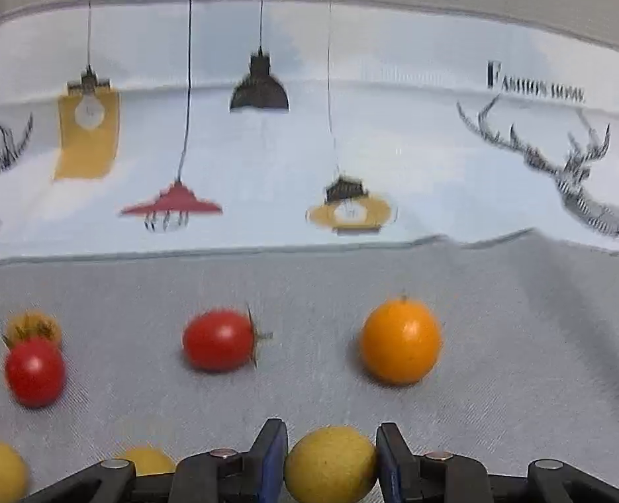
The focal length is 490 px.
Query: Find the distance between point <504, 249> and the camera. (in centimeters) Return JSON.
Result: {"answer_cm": 31.9}
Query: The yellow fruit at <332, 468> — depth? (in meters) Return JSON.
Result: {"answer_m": 0.117}
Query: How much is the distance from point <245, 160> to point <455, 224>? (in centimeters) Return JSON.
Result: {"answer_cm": 18.5}
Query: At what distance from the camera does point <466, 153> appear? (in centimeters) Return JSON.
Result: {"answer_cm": 44.4}
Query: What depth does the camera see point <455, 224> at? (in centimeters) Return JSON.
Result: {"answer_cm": 34.8}
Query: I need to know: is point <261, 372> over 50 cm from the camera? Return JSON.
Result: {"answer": false}
